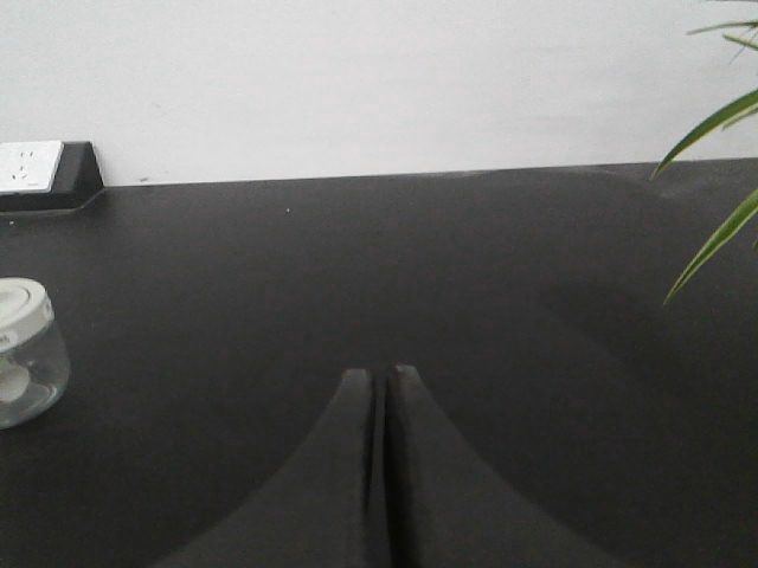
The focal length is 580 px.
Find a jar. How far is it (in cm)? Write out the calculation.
Position in the image: (36, 367)
Opposite edges: (34, 282), (34, 415)
Size in pixels = 415 - 282 = 133 px
Real size ≈ 9.1 cm
Depth = focal length × real size / size in pixels = 580 × 9.1 / 133 = 39.7 cm
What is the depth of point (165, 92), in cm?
80.4
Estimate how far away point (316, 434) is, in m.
0.092
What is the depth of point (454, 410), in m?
0.400
